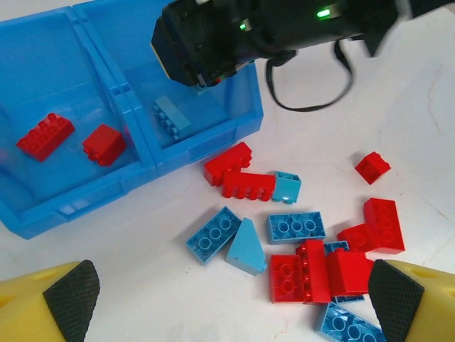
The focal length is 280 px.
<question>If the image is rotated 180 degrees, which side of the red square plastic brick at (104, 145) does the small blue brick at (245, 256) end up on: right or left?</question>
<answer>Left</answer>
<question>If I nudge the red square plastic brick at (104, 145) away from the small blue brick at (245, 256), which way does it travel in the photo, right or left?</question>
<answer>Left</answer>
<question>If this photo were flipped vertically, which side would the blue tray at (81, 62) be on, left or right?</question>
<answer>Left</answer>
